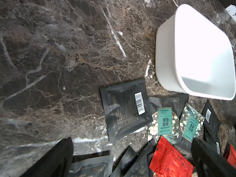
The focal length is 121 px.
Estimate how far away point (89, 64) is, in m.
0.18
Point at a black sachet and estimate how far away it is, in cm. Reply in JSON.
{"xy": [126, 107], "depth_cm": 20.0}
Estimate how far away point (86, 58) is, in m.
0.18
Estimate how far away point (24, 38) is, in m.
0.14
